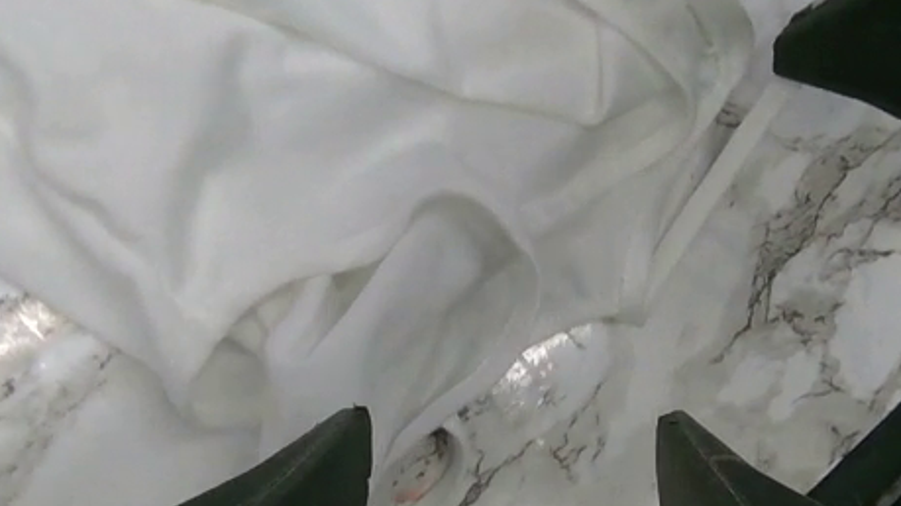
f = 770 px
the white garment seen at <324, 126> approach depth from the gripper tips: 0.089 m
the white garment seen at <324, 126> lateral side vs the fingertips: Left
